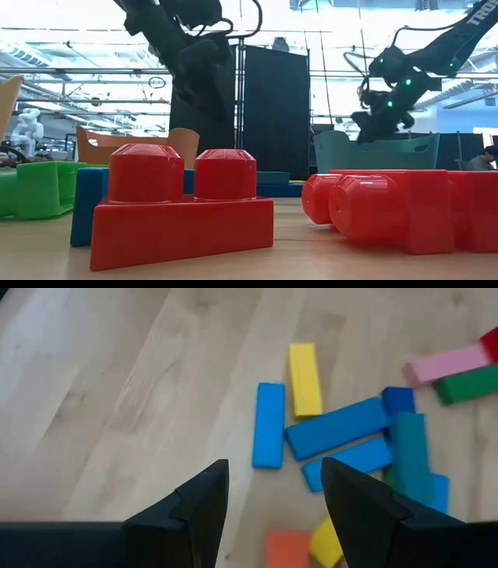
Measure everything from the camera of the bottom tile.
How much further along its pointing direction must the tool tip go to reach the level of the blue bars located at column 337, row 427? About 11.0 centimeters, forward only.
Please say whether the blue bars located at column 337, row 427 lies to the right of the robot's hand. Yes
